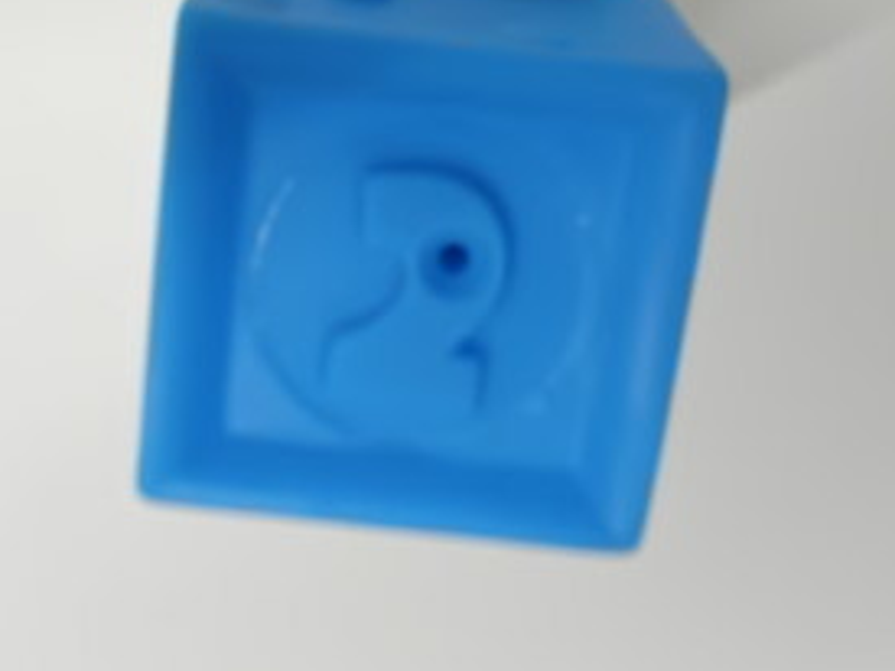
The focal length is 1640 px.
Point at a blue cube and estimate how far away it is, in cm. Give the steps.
Location: (444, 151)
Opposite edges: (164, 204), (694, 266)
Span in pixels = √((694 - 164)² + (266 - 204)²) = 534 px
Physical span ≈ 5.3 cm
Distance from the camera = focal length × physical span / span in pixels = 1640 × 5.3 / 534 = 16.3 cm
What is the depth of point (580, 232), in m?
0.16
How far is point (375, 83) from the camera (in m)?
0.16
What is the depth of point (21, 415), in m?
0.28
